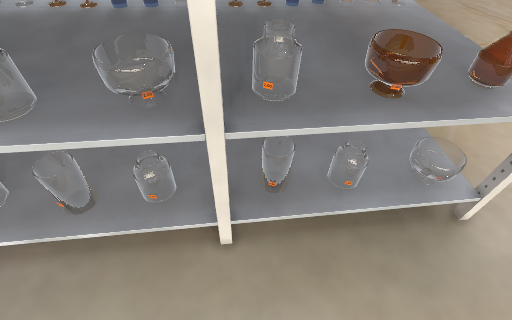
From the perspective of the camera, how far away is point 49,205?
0.866 metres

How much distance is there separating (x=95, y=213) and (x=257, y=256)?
1.747 feet

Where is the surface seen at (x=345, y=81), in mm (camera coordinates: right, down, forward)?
(239, -209, 733)

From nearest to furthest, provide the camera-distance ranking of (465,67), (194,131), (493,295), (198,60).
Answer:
(198,60) → (194,131) → (465,67) → (493,295)

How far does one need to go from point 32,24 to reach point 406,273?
4.863ft

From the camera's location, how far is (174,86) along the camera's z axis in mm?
691

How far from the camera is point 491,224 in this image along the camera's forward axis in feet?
3.407

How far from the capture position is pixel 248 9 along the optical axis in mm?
1062

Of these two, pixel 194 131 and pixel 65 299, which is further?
pixel 65 299

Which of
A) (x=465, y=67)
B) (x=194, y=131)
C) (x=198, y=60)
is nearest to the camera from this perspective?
(x=198, y=60)

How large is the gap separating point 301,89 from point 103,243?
2.703 ft

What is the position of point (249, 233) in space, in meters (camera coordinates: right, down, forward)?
(-0.023, 0.263, 0.981)

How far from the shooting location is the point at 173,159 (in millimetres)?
1014

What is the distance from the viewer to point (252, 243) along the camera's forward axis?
95.6cm

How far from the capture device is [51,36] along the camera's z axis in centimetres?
85.4

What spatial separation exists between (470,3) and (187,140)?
350.7 cm

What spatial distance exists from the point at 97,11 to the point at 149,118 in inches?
27.18

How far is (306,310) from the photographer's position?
2.686ft

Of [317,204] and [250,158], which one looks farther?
[250,158]

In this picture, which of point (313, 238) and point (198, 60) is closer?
point (198, 60)

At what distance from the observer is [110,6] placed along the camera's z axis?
1.037 m

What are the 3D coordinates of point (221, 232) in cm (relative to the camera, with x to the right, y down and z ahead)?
(-11.1, 23.4, 88.5)

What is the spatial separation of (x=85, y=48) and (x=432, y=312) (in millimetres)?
1299
